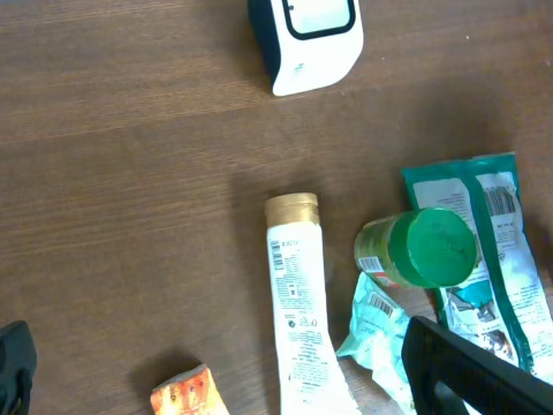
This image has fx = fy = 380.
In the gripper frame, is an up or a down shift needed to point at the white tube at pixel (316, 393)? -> down
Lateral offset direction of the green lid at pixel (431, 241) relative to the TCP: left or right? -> right
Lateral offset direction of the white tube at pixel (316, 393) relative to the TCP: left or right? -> right
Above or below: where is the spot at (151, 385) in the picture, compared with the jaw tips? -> below
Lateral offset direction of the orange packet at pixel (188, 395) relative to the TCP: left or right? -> left
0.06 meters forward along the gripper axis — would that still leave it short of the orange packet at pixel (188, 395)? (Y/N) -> Y
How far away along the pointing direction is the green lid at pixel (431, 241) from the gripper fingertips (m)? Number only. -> 0.190
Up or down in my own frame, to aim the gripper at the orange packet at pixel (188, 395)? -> down
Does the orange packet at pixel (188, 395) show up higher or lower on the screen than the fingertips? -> lower
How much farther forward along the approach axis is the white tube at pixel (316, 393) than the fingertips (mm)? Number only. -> 138
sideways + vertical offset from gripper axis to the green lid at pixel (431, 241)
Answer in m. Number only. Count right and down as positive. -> 0.172, 0.085
